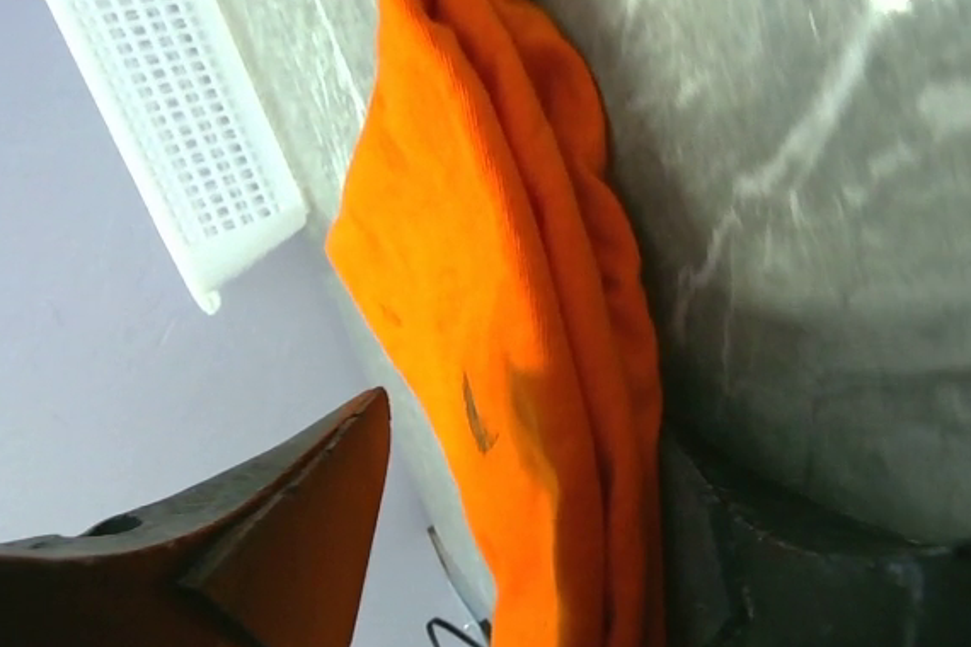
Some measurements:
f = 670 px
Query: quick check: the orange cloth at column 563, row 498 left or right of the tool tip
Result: right
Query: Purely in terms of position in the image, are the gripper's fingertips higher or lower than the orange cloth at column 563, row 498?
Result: higher
